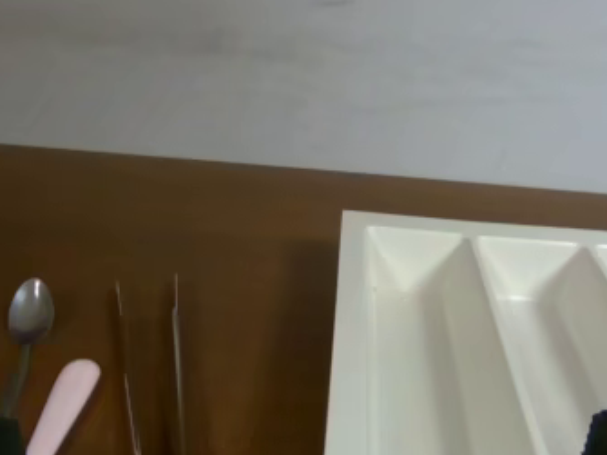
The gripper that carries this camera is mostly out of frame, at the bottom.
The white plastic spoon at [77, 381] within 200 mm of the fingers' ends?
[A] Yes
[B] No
[B] No
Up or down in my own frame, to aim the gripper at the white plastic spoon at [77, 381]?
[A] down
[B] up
[A] down
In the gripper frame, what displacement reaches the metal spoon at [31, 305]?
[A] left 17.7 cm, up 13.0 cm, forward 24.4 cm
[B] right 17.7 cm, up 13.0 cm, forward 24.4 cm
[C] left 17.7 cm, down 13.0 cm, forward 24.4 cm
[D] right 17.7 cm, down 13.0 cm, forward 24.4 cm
[C] left 17.7 cm, down 13.0 cm, forward 24.4 cm
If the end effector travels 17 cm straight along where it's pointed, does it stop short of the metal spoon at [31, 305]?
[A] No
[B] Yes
[B] Yes
